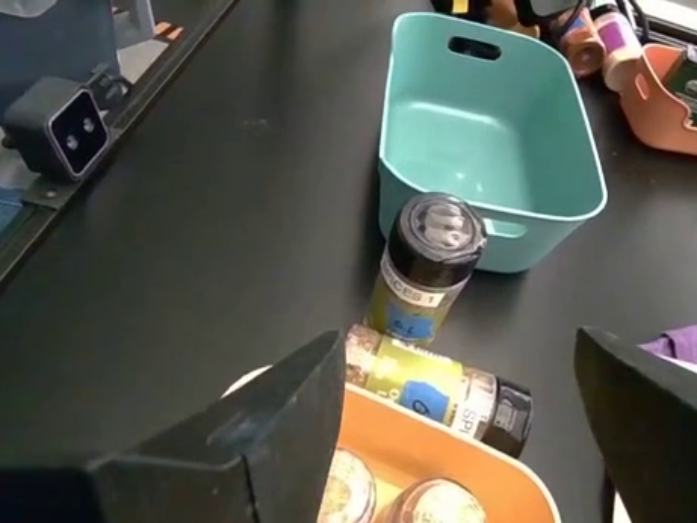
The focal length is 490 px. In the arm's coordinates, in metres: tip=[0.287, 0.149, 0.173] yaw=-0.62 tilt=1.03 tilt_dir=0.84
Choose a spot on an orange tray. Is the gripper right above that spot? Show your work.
Orange tray: at (517, 476)
Going straight down, the gripper lands at: (381, 490)
Gap right in the image ≈ 0.061 m
Gap up in the image ≈ 0.009 m
Image right, in the arm's axes = (cos(yaw), sin(yaw)) = (cos(-0.62), sin(-0.62)) = (0.814, -0.581)
Image up, in the arm's axes = (-sin(yaw), cos(yaw)) = (0.581, 0.814)
Move = gap right × image right + gap up × image up = 0.061 × (0.814, -0.581) + 0.009 × (0.581, 0.814) = (0.055, -0.028) m
Target = tip + move = (0.287, 0.149) + (0.055, -0.028) = (0.342, 0.121) m
Length of the move = √(0.055² + (-0.028)²) = 0.062 m
Lined up (within 0.02 m)? 0.062 ≥ 0.02, so no
